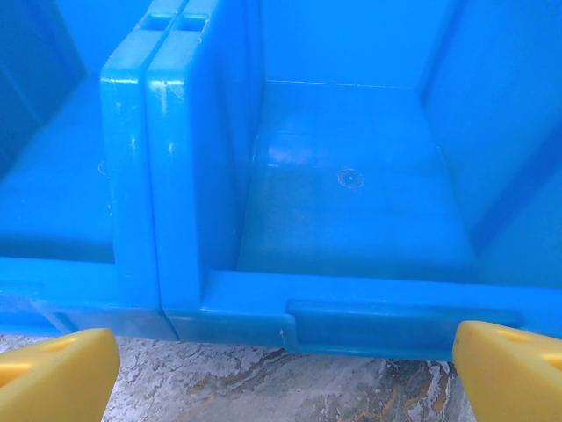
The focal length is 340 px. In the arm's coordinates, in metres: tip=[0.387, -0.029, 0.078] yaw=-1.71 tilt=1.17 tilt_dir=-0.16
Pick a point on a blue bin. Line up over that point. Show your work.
Blue bin: at (351, 308)
Spot straight below the gripper: (282, 399)
Offset right in the image ≈ 0.021 m
Offset up in the image ≈ 0.013 m
Image right, in the arm's axes = (cos(yaw), sin(yaw)) = (cos(-1.71), sin(-1.71)) = (-0.139, -0.990)
Image up, in the arm's axes = (-sin(yaw), cos(yaw)) = (0.990, -0.139)
Move = offset right × image right + offset up × image up = 0.021 × (-0.139, -0.990) + 0.013 × (0.990, -0.139) = (0.010, -0.023) m
New position = tip + move = (0.387, -0.029) + (0.010, -0.023) = (0.397, -0.052) m
Distance to move = √(0.010² + (-0.023)²) = 0.025 m
Lined up already (within 0.02 m)? 0.025 ≥ 0.02, so no
